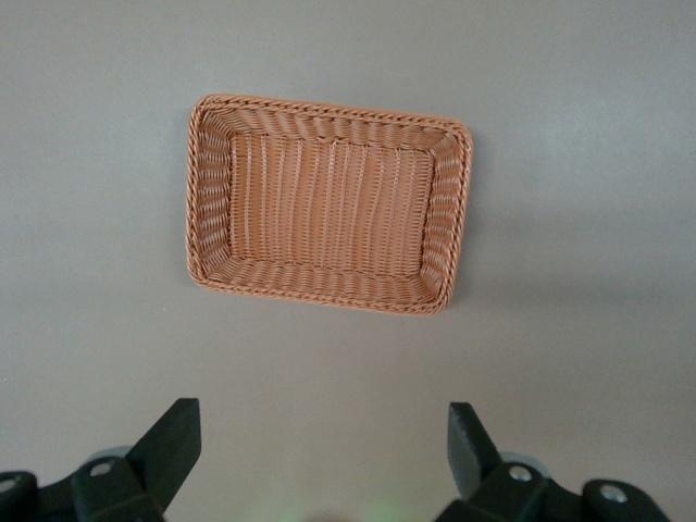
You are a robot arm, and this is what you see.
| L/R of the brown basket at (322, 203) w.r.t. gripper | left |
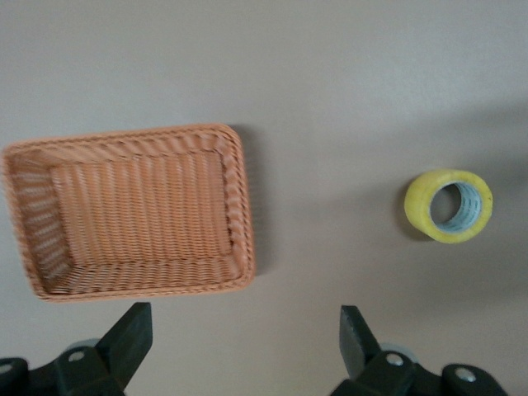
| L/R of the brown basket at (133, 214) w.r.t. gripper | left |
